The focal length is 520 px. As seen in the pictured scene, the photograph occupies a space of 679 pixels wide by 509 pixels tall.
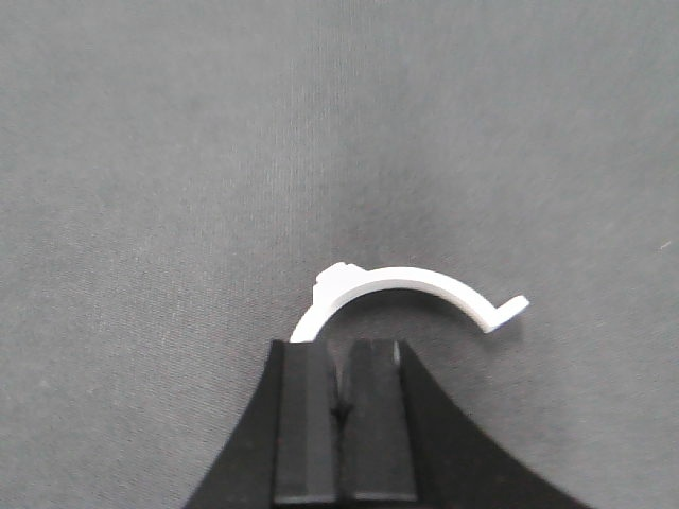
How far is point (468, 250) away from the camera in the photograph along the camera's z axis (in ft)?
0.959

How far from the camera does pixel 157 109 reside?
35.8 cm

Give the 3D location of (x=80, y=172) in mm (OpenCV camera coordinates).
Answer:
(-172, -43, 351)

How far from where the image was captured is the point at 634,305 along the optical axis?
270 mm

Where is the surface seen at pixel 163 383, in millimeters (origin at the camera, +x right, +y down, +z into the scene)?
(-98, 82, 295)

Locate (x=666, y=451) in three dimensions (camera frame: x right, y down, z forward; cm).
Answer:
(15.3, 10.0, 24.6)

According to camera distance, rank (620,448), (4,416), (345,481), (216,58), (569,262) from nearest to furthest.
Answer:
(345,481), (620,448), (569,262), (4,416), (216,58)

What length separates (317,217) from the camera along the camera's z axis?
1.030ft

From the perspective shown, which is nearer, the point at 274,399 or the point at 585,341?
the point at 274,399

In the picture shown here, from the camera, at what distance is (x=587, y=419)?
0.256 meters

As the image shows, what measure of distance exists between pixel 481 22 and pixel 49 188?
30.3 centimetres

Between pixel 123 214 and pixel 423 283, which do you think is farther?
pixel 123 214

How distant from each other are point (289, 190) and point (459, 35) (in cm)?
15.0

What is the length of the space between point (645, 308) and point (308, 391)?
0.240 meters

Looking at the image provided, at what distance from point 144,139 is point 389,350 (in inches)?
11.75

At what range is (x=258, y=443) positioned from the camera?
3.06 inches

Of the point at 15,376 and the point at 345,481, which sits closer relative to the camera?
the point at 345,481

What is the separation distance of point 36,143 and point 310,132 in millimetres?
192

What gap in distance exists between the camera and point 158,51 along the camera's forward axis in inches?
14.78

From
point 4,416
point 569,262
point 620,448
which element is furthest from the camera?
point 4,416

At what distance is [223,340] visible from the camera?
29.8cm

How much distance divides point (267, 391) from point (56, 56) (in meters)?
0.389

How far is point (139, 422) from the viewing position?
291 mm
